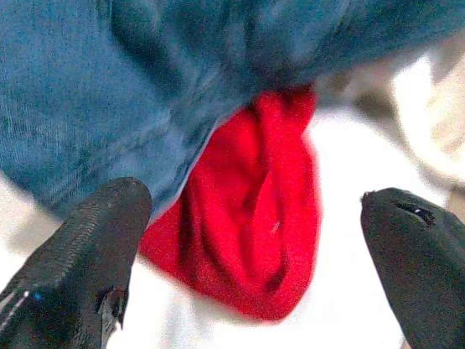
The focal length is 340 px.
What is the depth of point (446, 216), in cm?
7.7
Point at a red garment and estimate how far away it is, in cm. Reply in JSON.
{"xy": [256, 211], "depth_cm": 21.9}
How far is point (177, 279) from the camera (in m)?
0.211
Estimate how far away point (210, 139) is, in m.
0.245
